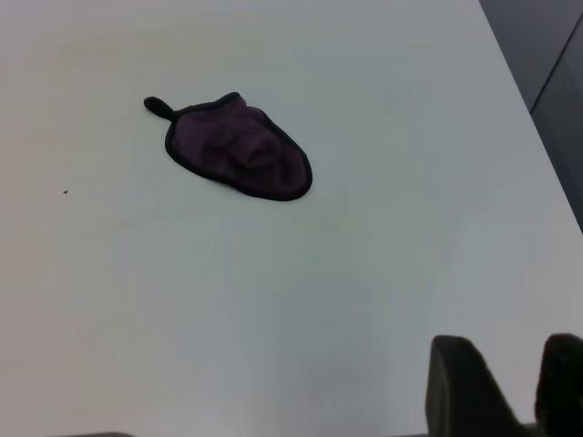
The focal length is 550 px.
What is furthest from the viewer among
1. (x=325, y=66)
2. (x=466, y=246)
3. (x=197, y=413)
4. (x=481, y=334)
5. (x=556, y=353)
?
(x=325, y=66)

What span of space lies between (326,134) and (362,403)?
30.4 centimetres

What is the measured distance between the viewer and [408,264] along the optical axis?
0.544 m

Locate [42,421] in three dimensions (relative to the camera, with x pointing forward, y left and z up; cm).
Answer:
(45.4, 19.8, -16.2)

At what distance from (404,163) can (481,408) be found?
1.771 ft

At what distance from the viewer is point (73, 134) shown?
0.623 m

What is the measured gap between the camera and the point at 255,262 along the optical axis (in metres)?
0.540

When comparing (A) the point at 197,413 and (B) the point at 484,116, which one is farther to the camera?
(B) the point at 484,116

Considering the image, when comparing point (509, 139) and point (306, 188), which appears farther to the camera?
point (509, 139)

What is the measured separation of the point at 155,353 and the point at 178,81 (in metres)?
0.343

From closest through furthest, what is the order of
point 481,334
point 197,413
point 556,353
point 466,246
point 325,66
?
1. point 556,353
2. point 197,413
3. point 481,334
4. point 466,246
5. point 325,66

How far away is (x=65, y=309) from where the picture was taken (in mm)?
508

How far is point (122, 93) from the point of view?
660mm

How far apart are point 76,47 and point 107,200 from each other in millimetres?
246

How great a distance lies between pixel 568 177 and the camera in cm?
81.2

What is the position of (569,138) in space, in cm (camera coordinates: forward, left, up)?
(80.4, -40.7, 12.1)

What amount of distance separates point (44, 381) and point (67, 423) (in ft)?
0.145

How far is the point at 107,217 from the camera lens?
564 mm

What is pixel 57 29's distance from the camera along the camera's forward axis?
0.718 metres

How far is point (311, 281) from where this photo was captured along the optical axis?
0.530 meters

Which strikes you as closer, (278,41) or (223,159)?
(223,159)

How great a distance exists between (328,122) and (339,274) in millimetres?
200

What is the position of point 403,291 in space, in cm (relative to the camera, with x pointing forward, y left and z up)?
(52.8, -11.1, -6.5)
